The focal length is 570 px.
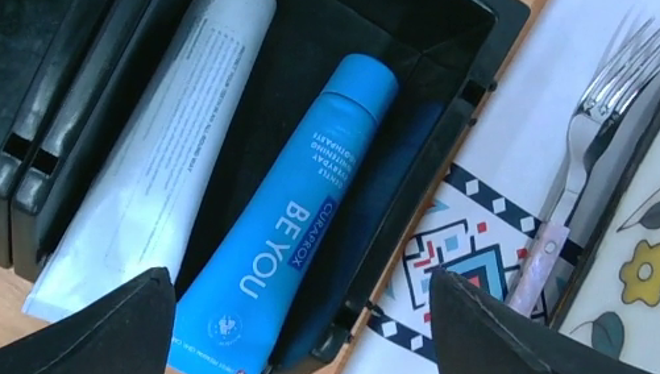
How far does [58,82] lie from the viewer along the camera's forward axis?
0.17 m

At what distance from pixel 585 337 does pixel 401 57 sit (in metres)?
0.16

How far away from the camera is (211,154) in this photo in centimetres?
22.0

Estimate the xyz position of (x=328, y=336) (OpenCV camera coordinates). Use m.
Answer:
(-0.001, 0.053, 0.197)

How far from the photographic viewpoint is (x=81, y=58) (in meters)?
0.18

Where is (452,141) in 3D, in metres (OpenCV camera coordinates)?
(0.042, -0.015, 0.198)

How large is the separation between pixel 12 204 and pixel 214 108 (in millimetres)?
79

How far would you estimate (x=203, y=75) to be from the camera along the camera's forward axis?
0.21 m

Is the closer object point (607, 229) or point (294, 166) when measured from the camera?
point (294, 166)

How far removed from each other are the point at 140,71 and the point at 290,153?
0.215 ft

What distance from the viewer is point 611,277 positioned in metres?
0.28

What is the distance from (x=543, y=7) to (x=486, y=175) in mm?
83

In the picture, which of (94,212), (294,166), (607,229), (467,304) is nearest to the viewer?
(467,304)

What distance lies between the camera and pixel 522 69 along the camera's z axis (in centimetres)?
27.4

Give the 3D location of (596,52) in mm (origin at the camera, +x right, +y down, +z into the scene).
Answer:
(127, -64, 279)

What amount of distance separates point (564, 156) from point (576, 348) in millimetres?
206

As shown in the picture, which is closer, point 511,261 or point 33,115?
point 33,115

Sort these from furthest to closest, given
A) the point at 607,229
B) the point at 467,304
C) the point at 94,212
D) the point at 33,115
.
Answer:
the point at 607,229, the point at 94,212, the point at 33,115, the point at 467,304

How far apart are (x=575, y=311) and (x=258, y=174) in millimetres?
164

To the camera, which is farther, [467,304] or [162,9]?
[162,9]

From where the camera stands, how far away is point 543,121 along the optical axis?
0.28 meters

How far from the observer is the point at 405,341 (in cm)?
27.4

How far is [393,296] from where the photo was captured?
271mm
